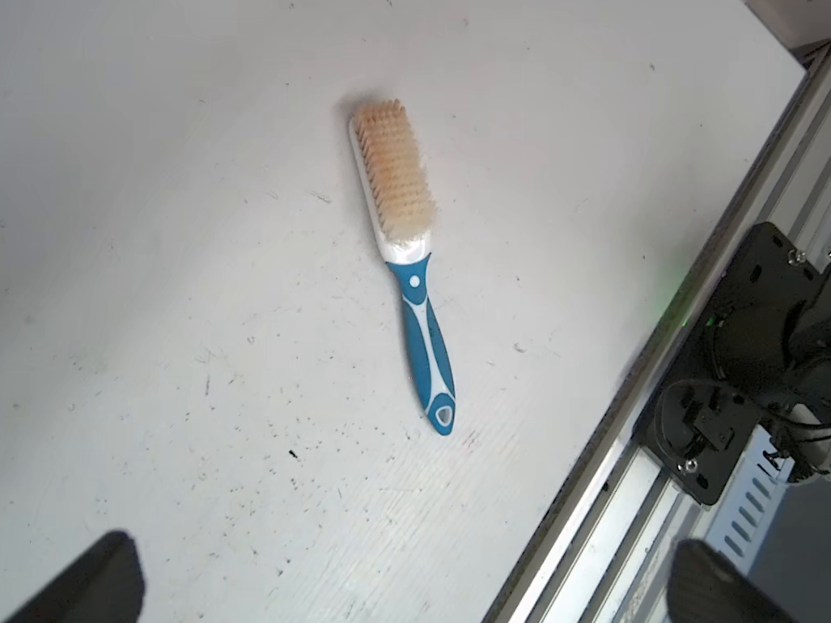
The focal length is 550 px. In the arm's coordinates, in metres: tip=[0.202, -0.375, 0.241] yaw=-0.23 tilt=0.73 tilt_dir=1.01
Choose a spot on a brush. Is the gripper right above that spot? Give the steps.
Brush: pixel (404, 222)
Spot straight below the gripper: (295, 434)
Offset right in the image ≈ 0.055 m
Offset up in the image ≈ 0.111 m
Image right, in the arm's axes = (cos(yaw), sin(yaw)) = (cos(-0.23), sin(-0.23)) = (0.974, -0.228)
Image up, in the arm's axes = (-sin(yaw), cos(yaw)) = (0.228, 0.974)
Move = offset right · image right + offset up · image up = 0.055 · (0.974, -0.228) + 0.111 · (0.228, 0.974) = (0.079, 0.096) m
New position = tip + move = (0.202, -0.375) + (0.079, 0.096) = (0.281, -0.279) m
Distance to move = √(0.079² + 0.096²) = 0.124 m
Lined up (within 0.02 m)? 0.124 ≥ 0.02, so no
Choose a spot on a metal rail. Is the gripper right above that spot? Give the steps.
Metal rail: pixel (610, 534)
Spot straight below the gripper: (295, 434)
Offset right in the image ≈ 0.204 m
Offset up in the image ≈ -0.063 m
Image right, in the arm's axes = (cos(yaw), sin(yaw)) = (cos(-0.23), sin(-0.23)) = (0.974, -0.228)
Image up, in the arm's axes = (-sin(yaw), cos(yaw)) = (0.228, 0.974)
Move = offset right · image right + offset up · image up = 0.204 · (0.974, -0.228) + (-0.063) · (0.228, 0.974) = (0.184, -0.108) m
New position = tip + move = (0.202, -0.375) + (0.184, -0.108) = (0.386, -0.483) m
Distance to move = √(0.184² + (-0.108)²) = 0.213 m
Lined up (within 0.02 m)? 0.213 ≥ 0.02, so no
